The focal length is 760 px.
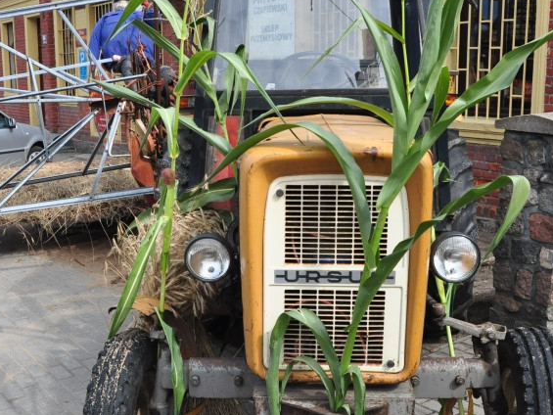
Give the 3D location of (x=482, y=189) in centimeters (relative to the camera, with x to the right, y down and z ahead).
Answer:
(66, -6, 250)

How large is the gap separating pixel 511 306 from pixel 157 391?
3.05 metres

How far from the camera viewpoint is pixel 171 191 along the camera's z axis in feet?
9.52

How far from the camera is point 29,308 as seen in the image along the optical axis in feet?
20.3

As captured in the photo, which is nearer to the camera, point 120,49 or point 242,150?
point 242,150

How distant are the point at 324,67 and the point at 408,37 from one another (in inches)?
18.2

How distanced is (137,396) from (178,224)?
77cm

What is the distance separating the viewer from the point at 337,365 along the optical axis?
2578 mm

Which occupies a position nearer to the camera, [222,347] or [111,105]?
[222,347]

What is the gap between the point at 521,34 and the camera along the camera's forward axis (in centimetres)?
789

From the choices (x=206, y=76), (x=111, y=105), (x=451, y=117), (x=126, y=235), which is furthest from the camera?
(x=111, y=105)

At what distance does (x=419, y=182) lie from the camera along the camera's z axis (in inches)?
103

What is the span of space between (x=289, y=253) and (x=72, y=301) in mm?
4086

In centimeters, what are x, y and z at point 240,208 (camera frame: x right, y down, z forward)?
(-13, 1, 273)

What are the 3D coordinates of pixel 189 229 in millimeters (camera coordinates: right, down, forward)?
(-387, 98, 3327)

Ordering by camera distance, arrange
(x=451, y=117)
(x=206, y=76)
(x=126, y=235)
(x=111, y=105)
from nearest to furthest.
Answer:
1. (x=451, y=117)
2. (x=206, y=76)
3. (x=126, y=235)
4. (x=111, y=105)

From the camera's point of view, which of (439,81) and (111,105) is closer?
(439,81)

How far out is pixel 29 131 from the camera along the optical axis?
12734 mm

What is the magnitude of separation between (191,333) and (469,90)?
64.7 inches

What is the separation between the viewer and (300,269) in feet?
8.92

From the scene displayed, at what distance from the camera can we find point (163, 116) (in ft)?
9.08

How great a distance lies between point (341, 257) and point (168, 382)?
853mm

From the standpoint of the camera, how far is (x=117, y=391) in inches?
114
